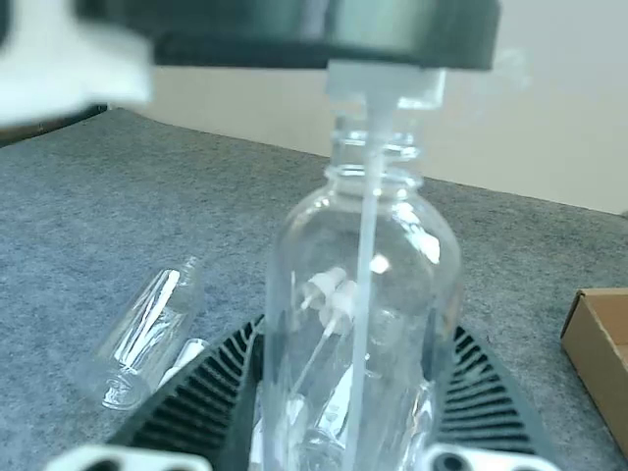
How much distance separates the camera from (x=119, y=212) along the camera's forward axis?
0.429 m

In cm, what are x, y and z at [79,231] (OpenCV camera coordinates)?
(-22.2, -0.4, 40.1)

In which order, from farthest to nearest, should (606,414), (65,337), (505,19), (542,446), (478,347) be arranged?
1. (505,19)
2. (65,337)
3. (606,414)
4. (478,347)
5. (542,446)

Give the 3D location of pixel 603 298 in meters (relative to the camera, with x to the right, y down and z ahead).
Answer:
(0.157, 0.035, 0.251)

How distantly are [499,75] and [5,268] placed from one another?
1.471ft

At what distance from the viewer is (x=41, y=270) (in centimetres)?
35.2

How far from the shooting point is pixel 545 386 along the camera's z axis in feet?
0.820

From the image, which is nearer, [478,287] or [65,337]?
[65,337]

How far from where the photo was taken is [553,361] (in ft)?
0.869

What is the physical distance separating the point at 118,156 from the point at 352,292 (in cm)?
53.5

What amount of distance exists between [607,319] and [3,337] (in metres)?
0.378

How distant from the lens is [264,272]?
344mm

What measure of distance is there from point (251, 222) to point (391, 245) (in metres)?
0.326

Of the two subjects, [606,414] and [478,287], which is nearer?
[606,414]

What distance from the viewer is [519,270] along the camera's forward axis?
339 millimetres

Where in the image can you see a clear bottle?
(358,285)

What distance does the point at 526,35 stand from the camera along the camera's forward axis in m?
0.371

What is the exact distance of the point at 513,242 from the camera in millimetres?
370
